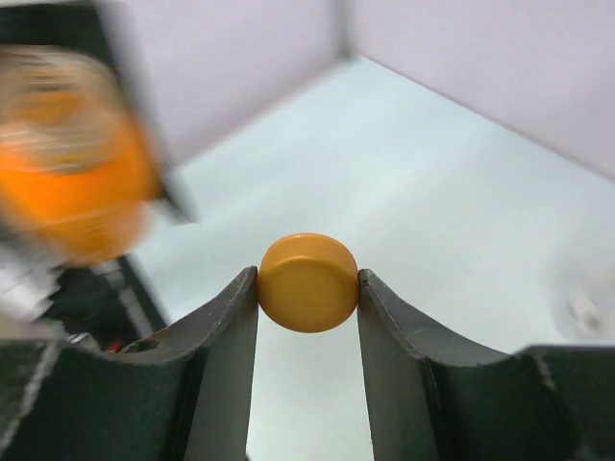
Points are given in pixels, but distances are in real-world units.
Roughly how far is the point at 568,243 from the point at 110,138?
62.5cm

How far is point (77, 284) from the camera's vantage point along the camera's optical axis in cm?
50.5

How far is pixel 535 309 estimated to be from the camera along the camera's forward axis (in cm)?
51.3

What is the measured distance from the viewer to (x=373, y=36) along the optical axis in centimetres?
86.7

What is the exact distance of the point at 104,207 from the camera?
14.7 cm

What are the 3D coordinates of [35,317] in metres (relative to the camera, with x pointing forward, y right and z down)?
(0.476, -0.355, 0.108)

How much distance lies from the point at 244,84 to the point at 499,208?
59.7 cm

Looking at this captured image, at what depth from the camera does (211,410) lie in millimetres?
73

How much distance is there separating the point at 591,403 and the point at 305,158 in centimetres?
73.9

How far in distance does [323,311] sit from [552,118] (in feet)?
2.243

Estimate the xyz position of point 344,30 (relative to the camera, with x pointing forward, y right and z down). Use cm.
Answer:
(91.7, 8.0, -49.8)

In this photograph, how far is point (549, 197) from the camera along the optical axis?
1.993 feet

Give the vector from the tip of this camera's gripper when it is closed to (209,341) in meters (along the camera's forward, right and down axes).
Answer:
(-0.072, -0.020, 0.006)

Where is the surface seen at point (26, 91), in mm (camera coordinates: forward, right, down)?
(119, -91, -45)

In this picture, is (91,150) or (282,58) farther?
(282,58)

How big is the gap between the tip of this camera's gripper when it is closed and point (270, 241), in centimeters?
50.6

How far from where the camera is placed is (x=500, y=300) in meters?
0.528

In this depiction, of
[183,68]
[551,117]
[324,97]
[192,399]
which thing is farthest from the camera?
[324,97]

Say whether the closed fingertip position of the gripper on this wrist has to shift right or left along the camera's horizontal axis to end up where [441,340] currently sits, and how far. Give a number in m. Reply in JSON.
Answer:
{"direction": "right", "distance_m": 0.028}

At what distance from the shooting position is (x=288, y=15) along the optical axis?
2.667ft

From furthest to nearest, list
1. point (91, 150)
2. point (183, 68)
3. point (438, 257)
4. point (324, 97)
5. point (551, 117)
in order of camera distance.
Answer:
1. point (324, 97)
2. point (183, 68)
3. point (551, 117)
4. point (438, 257)
5. point (91, 150)

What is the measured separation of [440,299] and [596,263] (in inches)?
9.01

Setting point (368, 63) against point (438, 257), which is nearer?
point (438, 257)

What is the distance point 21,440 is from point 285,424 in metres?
0.510

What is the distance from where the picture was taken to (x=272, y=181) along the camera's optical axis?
73.0 cm

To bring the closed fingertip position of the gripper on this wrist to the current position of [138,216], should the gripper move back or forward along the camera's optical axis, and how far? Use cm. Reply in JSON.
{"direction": "forward", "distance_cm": 2.2}

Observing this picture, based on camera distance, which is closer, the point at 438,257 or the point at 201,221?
the point at 438,257
